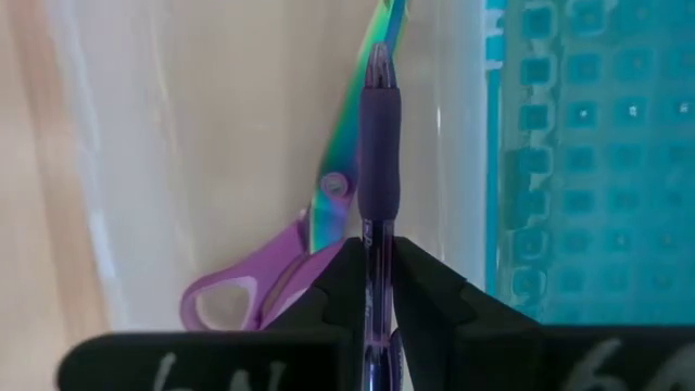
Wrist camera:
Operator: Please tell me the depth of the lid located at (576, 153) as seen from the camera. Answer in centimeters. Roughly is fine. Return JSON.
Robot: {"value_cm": 13}
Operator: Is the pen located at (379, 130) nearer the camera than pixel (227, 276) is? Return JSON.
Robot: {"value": true}
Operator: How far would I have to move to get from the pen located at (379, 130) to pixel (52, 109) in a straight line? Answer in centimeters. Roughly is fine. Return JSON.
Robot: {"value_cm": 15}
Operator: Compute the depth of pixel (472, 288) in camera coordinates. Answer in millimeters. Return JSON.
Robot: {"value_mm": 73}
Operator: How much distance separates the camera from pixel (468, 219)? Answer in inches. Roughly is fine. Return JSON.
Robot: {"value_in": 6}
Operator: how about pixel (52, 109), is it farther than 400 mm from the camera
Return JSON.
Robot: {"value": false}
